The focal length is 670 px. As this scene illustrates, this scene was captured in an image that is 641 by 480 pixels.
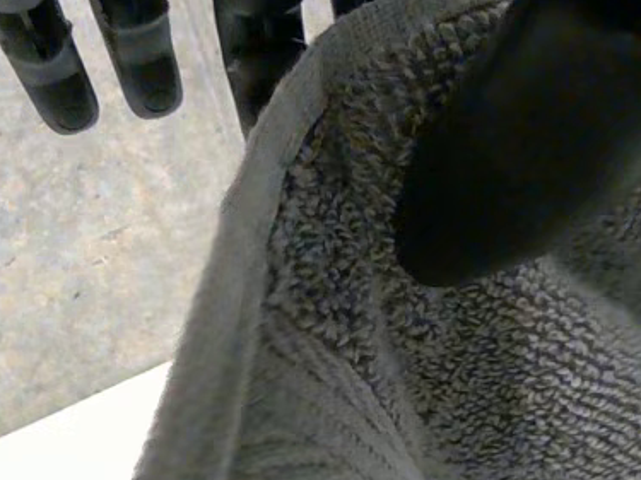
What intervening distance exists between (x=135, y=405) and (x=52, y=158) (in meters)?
0.242

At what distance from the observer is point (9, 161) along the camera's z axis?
62.5cm

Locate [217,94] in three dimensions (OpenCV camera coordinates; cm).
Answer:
(-10.2, -14.5, 69.7)

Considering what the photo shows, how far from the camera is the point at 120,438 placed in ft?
1.819

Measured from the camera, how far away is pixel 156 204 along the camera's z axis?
0.681 m

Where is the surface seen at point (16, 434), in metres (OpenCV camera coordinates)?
(-0.288, 0.185, 0.631)

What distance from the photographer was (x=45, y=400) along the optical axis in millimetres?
652

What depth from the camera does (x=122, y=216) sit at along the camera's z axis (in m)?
0.669

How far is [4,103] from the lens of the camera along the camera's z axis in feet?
2.033

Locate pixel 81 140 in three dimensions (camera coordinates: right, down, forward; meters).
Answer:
(-0.223, -0.091, 0.649)

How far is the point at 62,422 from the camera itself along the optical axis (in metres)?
0.623

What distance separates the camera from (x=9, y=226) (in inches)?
24.75

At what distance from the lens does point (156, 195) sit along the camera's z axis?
681 millimetres
